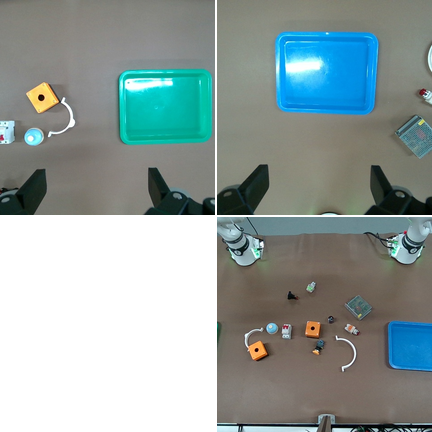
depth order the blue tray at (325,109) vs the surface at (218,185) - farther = The surface at (218,185).
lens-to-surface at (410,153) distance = 24.6 inches.
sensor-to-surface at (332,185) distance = 26.5 inches.
